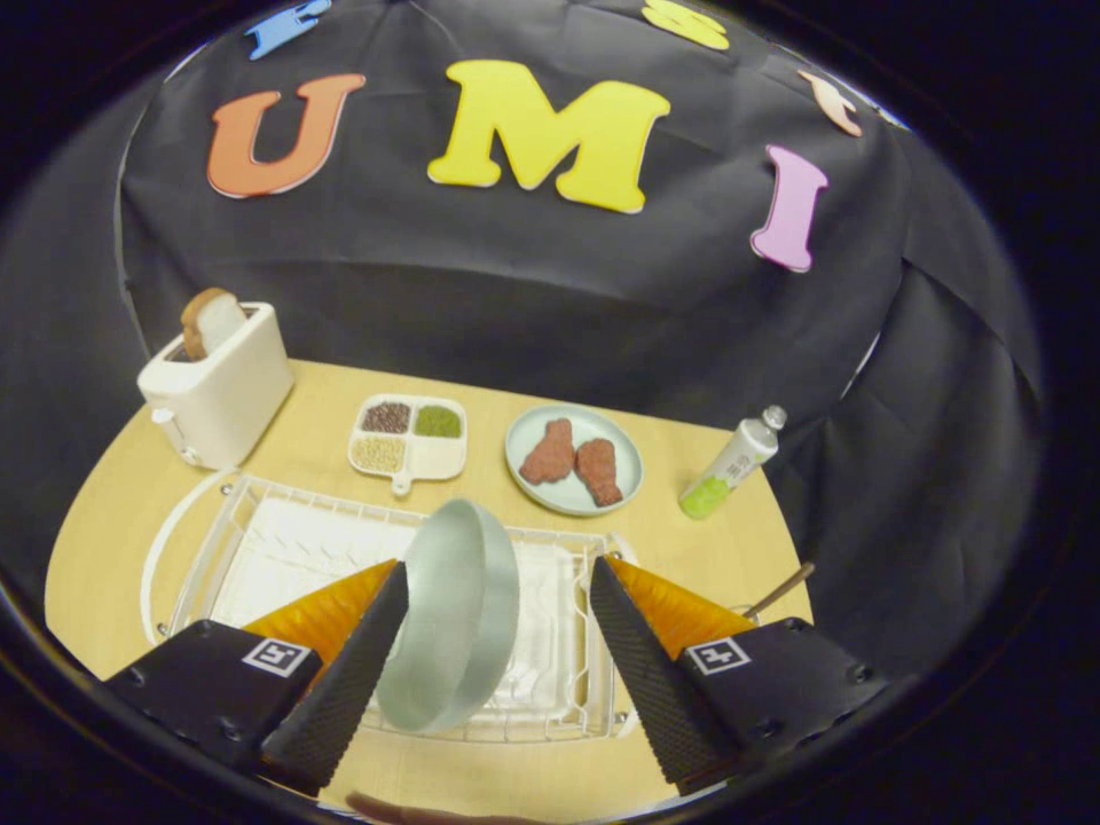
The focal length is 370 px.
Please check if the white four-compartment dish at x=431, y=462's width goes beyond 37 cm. No
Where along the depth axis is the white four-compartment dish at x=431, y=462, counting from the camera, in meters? It's 0.465 m away.
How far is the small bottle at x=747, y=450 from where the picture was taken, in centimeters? 37.0 cm, roughly.
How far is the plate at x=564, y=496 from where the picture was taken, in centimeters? Looks like 46.1 cm.
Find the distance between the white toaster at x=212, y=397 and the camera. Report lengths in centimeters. The camera is 31.6 cm from the white toaster at x=212, y=397.
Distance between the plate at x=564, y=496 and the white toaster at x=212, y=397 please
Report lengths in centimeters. roughly 45.0 cm
